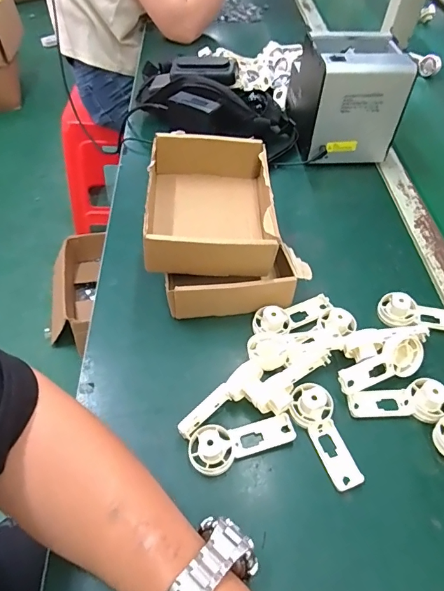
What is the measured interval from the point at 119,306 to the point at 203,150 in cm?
20.7

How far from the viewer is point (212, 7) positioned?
914 millimetres

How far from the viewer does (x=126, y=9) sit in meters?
0.968

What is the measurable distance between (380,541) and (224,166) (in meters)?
0.414

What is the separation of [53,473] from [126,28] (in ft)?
3.457

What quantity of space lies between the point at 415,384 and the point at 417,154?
642mm

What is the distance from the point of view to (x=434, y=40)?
1.164m

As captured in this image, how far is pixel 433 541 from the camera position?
0.322 meters

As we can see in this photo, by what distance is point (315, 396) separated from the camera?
372mm

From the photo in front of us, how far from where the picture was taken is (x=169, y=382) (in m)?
0.407

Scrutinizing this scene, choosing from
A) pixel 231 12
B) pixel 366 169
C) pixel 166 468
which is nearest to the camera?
pixel 166 468

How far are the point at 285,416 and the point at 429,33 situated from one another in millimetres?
1269

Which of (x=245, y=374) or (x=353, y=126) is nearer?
(x=245, y=374)

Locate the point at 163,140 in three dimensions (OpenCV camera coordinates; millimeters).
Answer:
(-67, -180, 477)

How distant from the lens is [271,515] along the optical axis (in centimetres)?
33.4

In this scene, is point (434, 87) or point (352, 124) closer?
point (352, 124)

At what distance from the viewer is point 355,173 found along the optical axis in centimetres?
62.9

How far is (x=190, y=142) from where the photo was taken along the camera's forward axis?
483 millimetres

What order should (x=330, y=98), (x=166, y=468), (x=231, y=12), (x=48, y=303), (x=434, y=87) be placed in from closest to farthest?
(x=166, y=468)
(x=330, y=98)
(x=434, y=87)
(x=231, y=12)
(x=48, y=303)

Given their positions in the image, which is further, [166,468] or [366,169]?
[366,169]

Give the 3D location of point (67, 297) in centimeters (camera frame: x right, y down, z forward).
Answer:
(-49.9, 0.5, 133.1)

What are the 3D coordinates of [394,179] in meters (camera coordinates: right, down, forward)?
(0.264, -0.178, 0.633)

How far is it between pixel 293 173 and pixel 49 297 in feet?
3.660
